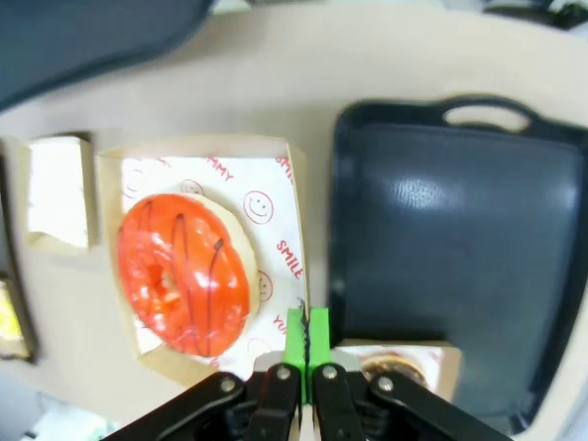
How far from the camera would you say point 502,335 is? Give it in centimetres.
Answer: 34 cm.
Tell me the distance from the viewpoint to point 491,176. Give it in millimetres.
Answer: 309 mm.
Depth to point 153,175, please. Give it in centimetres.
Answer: 18 cm.
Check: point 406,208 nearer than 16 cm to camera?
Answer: No.
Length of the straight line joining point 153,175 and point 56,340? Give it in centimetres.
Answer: 48 cm.
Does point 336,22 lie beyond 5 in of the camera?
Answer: Yes.
